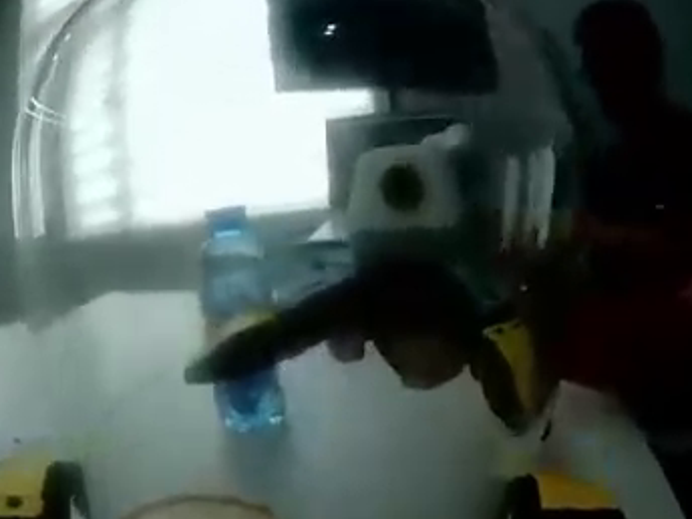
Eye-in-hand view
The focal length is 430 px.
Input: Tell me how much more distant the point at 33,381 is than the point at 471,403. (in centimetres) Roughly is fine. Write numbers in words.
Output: Ten centimetres.
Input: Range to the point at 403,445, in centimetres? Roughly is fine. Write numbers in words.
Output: Thirty-five centimetres.
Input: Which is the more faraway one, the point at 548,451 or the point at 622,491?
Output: The point at 548,451.
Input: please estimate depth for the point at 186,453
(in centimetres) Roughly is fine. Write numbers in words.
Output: Thirty-four centimetres.
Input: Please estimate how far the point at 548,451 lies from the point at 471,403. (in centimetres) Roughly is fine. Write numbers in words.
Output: Eleven centimetres.
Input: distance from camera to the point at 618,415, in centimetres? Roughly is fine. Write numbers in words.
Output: Thirty-three centimetres.
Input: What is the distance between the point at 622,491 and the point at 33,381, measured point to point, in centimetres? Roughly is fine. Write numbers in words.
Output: Seventy-four centimetres.
